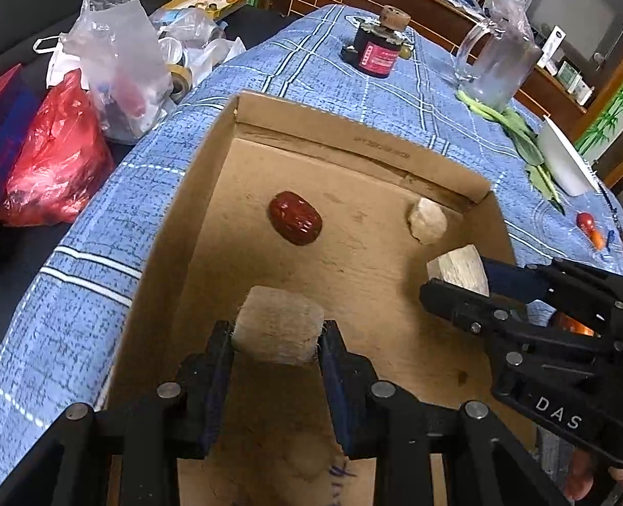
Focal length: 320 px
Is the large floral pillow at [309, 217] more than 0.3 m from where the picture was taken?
no large floral pillow in view

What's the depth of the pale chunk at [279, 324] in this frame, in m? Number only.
0.108

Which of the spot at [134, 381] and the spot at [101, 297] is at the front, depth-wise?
spot at [134, 381]

